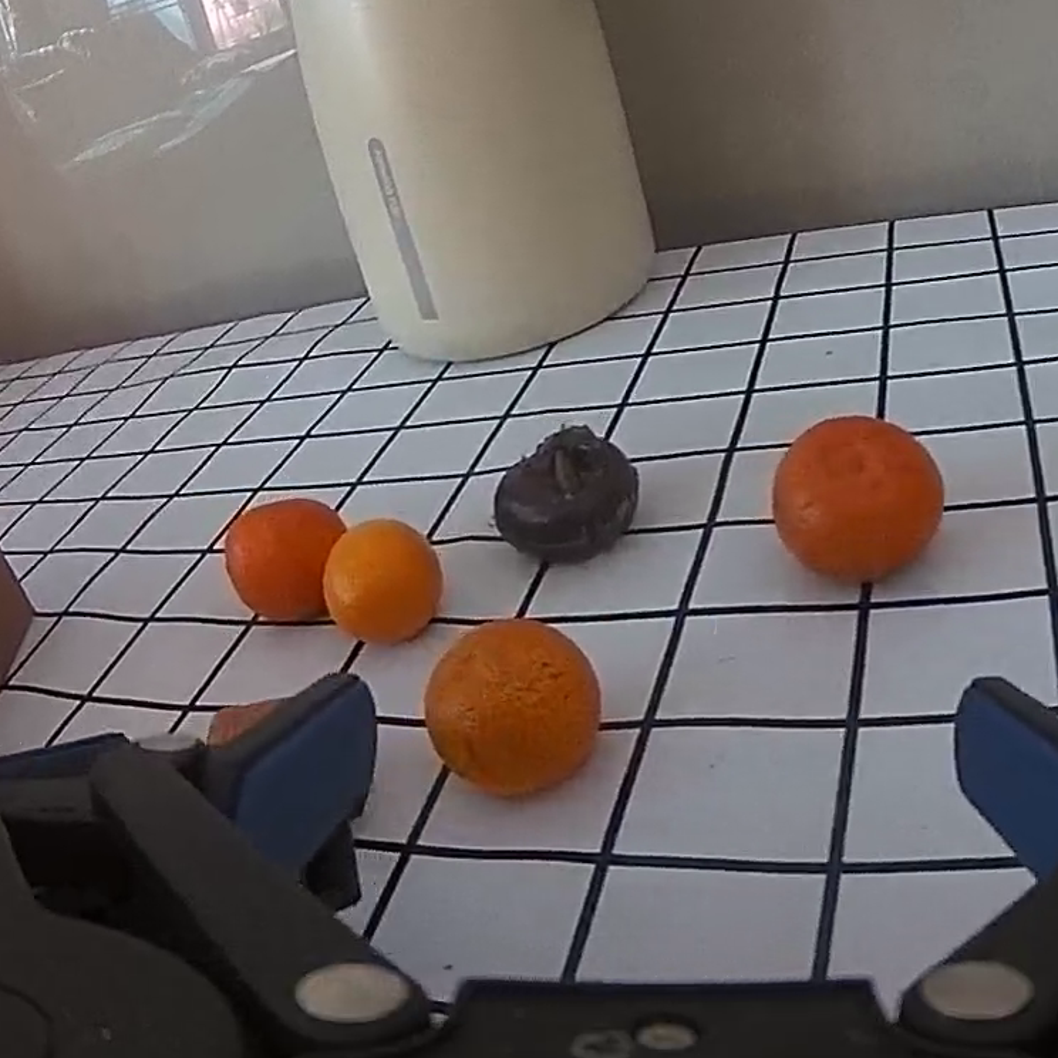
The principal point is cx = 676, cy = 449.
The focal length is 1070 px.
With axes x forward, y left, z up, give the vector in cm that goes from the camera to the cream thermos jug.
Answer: [39.7, 8.5, 15.3]
